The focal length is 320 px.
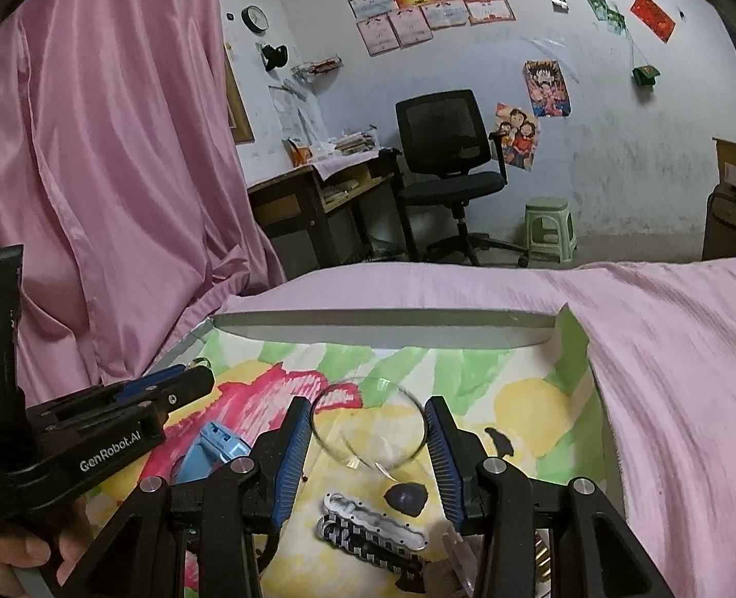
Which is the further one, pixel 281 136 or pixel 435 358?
pixel 281 136

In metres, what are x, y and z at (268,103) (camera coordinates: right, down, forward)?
(-0.477, -0.970, 1.277)

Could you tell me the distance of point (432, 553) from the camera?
0.352 ft

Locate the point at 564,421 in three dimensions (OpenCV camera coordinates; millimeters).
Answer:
(117, 70, 150)

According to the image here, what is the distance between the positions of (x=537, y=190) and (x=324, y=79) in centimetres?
147.0

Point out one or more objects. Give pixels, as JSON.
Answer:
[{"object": "thin clear bangle", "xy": [368, 424]}]

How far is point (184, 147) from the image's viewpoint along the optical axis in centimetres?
68.8

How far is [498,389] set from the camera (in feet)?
0.637

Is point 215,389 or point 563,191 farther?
point 563,191

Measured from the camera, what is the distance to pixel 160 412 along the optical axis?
12.4 cm

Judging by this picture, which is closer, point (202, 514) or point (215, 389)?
point (202, 514)

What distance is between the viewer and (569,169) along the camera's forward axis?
148.5 cm

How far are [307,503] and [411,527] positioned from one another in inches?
2.34

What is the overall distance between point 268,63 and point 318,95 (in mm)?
508

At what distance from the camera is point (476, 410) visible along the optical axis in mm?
184

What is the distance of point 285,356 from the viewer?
0.279 m

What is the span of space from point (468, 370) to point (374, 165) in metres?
1.373

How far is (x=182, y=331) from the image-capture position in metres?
0.659
